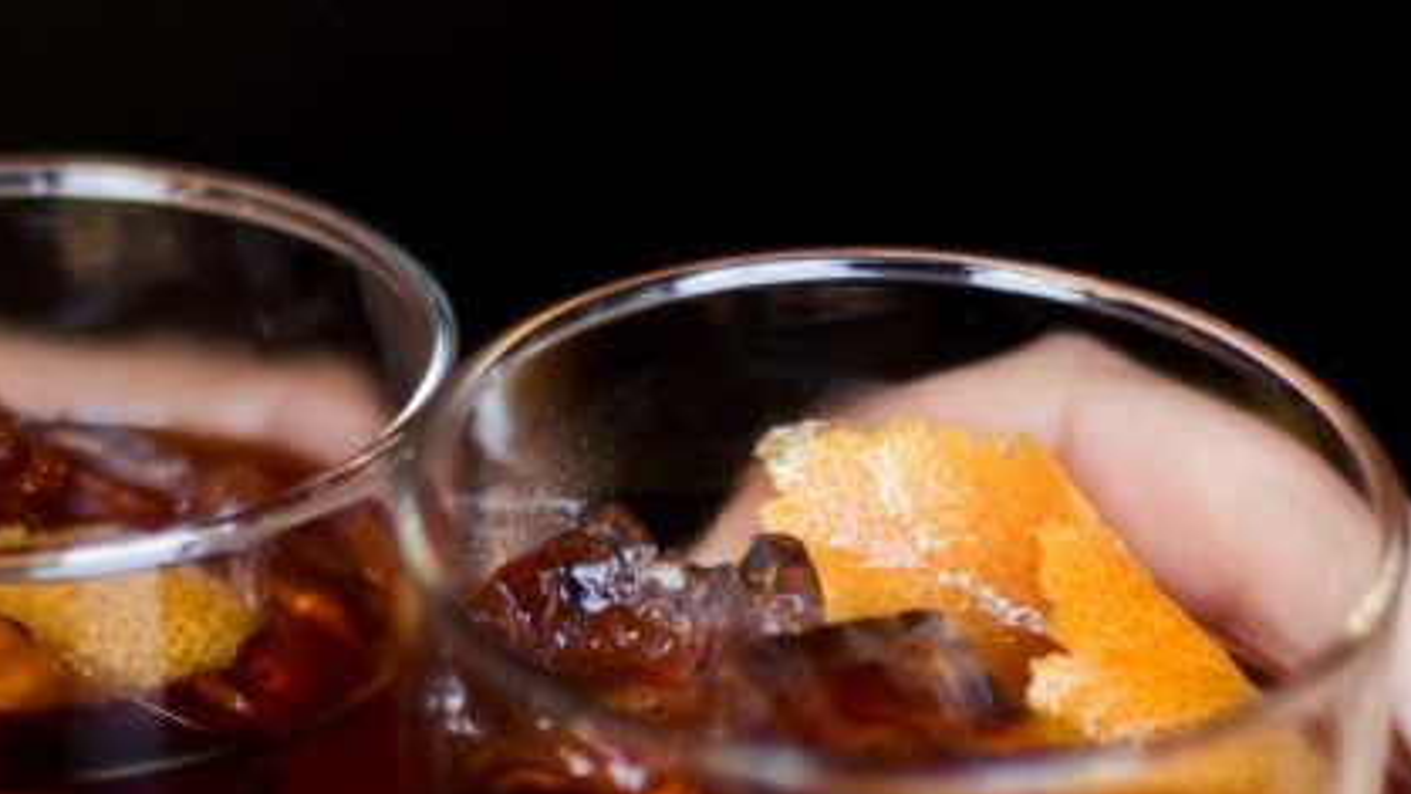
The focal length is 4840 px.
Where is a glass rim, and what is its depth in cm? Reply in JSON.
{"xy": [929, 775], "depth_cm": 35.0}
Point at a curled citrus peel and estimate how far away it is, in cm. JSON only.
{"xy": [1031, 609], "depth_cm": 40.6}
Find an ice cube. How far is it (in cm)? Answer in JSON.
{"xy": [11, 481], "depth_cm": 44.5}
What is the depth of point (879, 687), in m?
0.376
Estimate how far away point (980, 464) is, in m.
0.415
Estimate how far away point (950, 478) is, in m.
0.415
